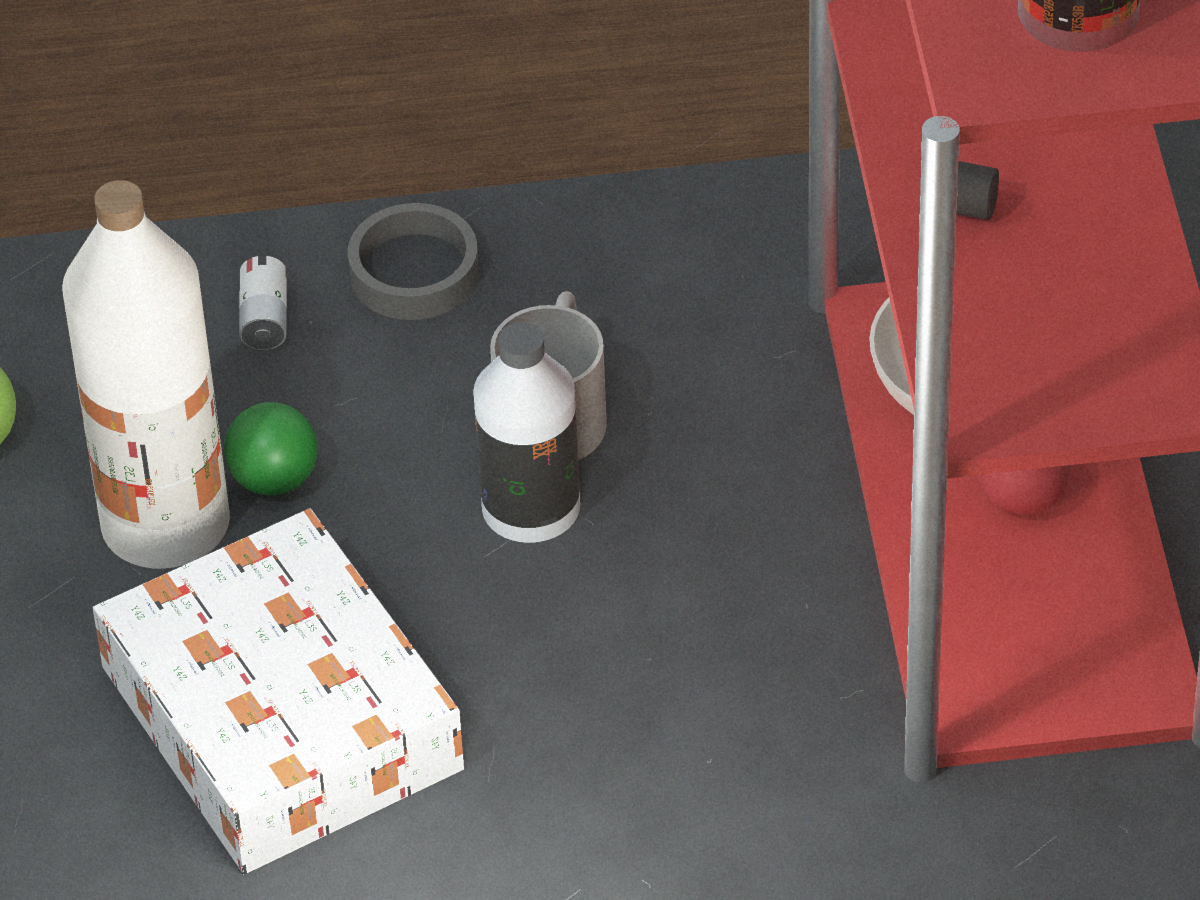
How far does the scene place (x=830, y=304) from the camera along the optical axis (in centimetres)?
341.3

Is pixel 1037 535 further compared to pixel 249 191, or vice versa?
pixel 249 191

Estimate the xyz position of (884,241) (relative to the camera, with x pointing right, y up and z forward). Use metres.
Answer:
(0.178, 0.131, 3.059)

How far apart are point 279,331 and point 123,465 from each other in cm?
23.1

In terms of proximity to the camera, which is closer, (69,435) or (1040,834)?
(1040,834)

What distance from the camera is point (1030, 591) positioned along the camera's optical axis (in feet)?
10.609

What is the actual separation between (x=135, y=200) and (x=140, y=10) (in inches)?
78.24

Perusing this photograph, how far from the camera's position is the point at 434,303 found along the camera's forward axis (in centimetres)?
342.6

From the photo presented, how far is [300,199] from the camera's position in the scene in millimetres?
4849

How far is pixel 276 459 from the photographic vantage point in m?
3.283

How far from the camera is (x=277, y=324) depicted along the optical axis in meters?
3.399

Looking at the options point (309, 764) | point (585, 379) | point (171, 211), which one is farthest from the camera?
point (171, 211)

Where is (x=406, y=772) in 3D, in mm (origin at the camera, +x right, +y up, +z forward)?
(-124, -207, 3133)

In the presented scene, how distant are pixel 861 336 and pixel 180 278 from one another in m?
0.525

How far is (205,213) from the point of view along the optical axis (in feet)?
15.878

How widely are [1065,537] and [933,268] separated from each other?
0.515 m

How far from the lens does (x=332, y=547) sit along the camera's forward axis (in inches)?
126.42
